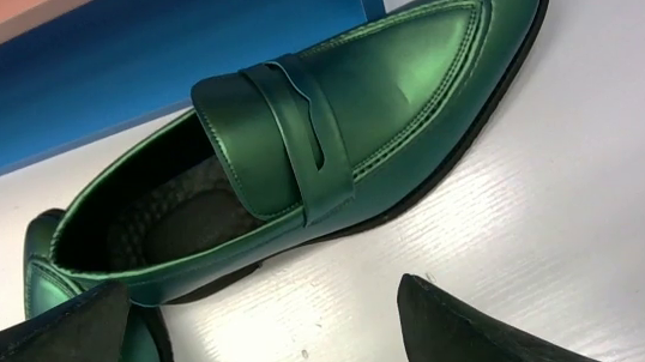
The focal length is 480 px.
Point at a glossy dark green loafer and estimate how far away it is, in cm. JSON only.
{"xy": [308, 146], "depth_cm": 23.2}
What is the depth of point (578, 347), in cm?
25.3
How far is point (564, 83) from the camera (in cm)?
26.9
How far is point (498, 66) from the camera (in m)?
0.251
